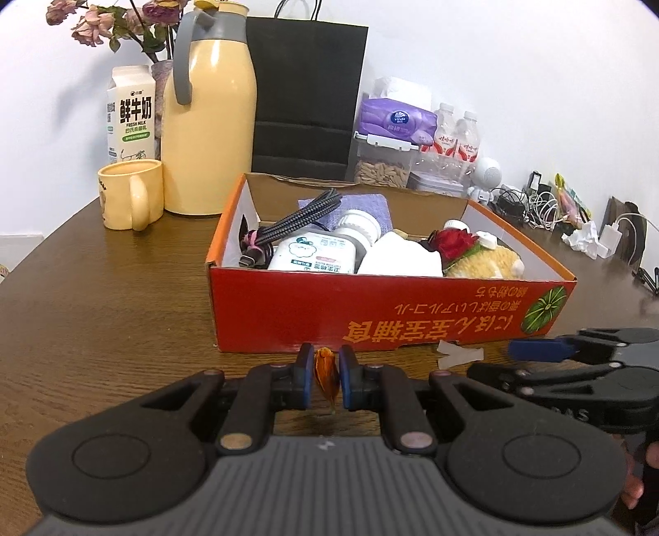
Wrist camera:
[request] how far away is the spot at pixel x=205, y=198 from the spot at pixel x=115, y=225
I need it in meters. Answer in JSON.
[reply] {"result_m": 0.13}
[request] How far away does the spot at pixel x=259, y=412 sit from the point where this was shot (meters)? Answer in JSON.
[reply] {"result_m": 0.07}
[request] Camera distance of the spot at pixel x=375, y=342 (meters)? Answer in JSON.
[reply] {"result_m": 0.22}
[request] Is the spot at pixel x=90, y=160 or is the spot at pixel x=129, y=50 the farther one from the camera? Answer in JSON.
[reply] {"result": "spot at pixel x=90, y=160"}
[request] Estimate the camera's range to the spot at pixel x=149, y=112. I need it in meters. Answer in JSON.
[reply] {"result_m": 0.39}
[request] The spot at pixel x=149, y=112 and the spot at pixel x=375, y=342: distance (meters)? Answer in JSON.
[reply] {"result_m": 0.49}
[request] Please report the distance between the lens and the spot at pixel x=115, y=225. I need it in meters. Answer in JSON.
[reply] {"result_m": 0.33}
